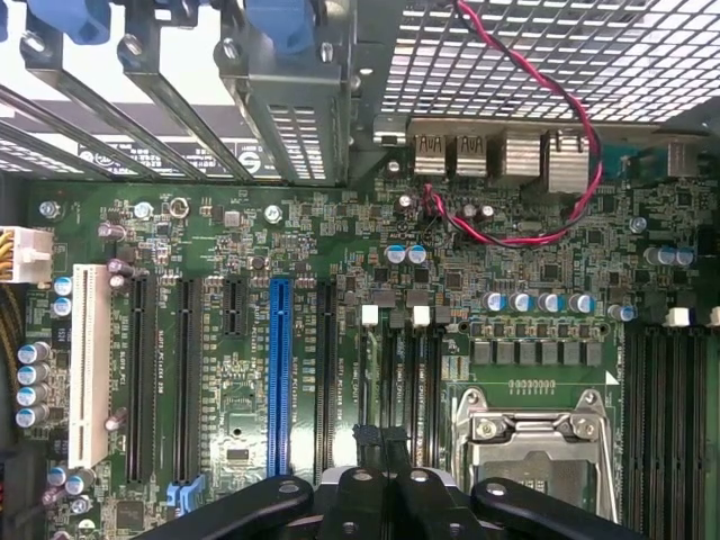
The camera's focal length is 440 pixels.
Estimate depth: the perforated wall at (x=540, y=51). That's 5 inches.
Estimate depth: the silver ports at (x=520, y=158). That's 7 inches.
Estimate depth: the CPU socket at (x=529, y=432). That's 8 inches.
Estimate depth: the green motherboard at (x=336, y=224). That's 8 inches.
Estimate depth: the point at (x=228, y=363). That's 8 inches.
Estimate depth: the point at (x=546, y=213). That's 8 inches.
